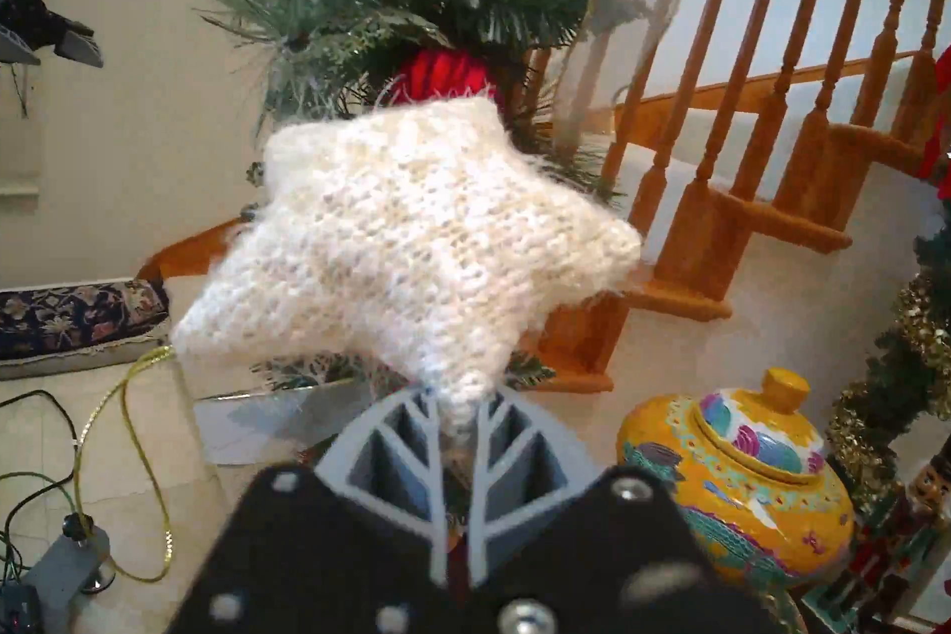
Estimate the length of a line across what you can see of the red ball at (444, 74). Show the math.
Actual size ≈ 5.7 cm
Endpoints: (396, 76), (487, 73)
Size in pixels = √((487 - 396)² + (76 - 73)²) = 91 px
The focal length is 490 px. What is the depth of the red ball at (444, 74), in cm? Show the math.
Distance from the camera = focal length · actual size / size in pixels = 490 · 5.7 / 91 = 30.7 cm
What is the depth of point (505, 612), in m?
0.052
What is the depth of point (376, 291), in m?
0.113
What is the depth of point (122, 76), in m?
1.319
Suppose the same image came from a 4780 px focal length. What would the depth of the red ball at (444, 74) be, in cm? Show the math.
Distance from the camera = focal length · actual size / size in pixels = 4780 · 5.7 / 91 = 299.4 cm
